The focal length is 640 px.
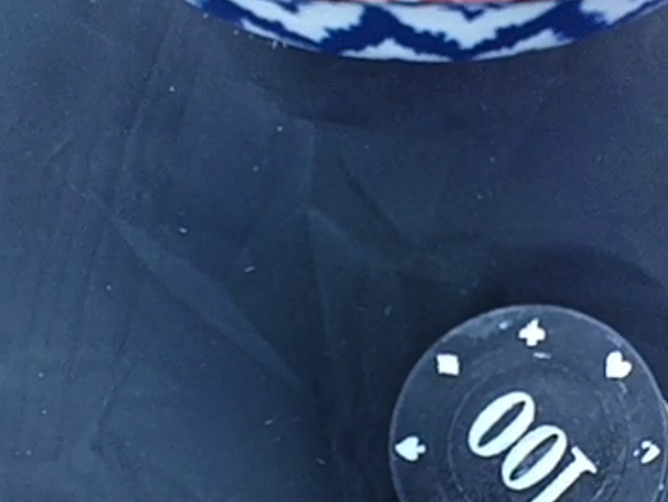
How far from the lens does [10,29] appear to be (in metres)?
0.123

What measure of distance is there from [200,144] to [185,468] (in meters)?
0.055

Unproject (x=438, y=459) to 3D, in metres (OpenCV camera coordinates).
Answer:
(0.013, 0.027, 0.079)

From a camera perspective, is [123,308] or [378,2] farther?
[123,308]

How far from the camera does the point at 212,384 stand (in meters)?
0.102

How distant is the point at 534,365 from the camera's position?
80 millimetres

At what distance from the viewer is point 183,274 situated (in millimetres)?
106

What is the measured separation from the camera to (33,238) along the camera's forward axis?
0.366 ft

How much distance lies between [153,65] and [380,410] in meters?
0.075

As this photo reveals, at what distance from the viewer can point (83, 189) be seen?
0.112m

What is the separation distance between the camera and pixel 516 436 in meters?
0.078

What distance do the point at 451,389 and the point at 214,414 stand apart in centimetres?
4.1

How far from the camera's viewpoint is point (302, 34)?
0.227ft

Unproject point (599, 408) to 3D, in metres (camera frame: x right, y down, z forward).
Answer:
(0.034, 0.020, 0.077)

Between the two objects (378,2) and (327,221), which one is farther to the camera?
(327,221)

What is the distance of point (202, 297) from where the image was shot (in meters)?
0.105

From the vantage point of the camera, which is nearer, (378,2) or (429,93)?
(378,2)

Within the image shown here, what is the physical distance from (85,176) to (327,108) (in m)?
0.046

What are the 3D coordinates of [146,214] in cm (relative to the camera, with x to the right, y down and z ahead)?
(-3.3, -0.7, 10.9)

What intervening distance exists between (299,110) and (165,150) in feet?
0.081

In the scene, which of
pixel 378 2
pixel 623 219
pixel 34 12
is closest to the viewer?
pixel 378 2

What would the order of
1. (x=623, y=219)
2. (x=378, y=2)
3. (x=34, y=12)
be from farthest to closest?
(x=34, y=12)
(x=623, y=219)
(x=378, y=2)
